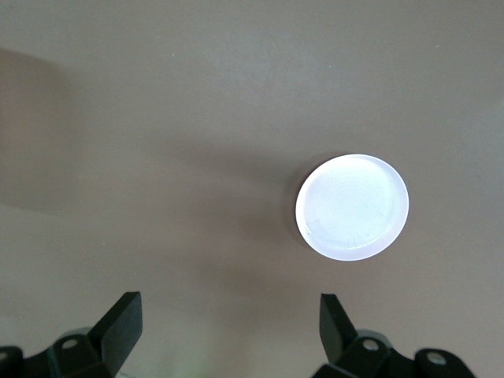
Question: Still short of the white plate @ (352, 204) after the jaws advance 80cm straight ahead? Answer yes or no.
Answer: No.

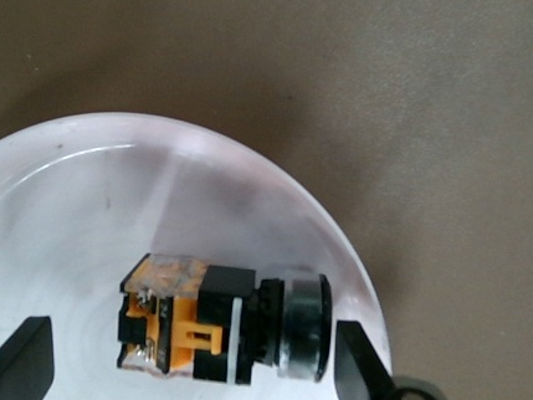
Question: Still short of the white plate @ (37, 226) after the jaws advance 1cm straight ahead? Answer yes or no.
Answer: Yes.

